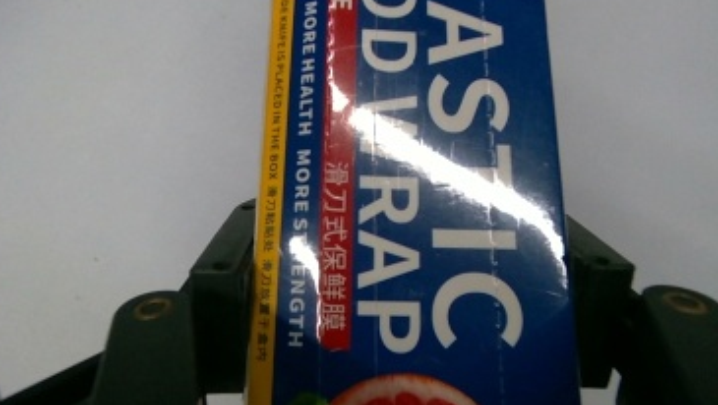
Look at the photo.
At which pixel can you see the plastic wrap box, and how far away, in metres?
=> [421, 195], 0.061 meters
Can you measure the point at [597, 138] to the point at [408, 172]?
=> 0.125 meters
